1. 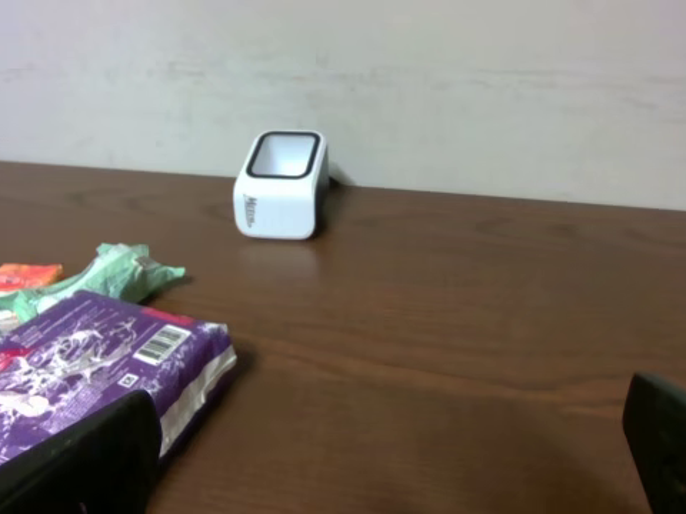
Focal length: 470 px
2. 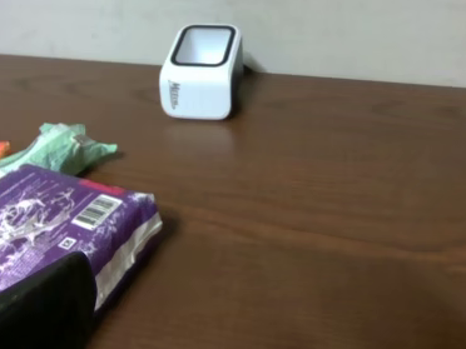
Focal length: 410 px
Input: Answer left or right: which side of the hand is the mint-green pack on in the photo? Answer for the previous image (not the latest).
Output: left
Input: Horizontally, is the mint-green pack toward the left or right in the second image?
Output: left
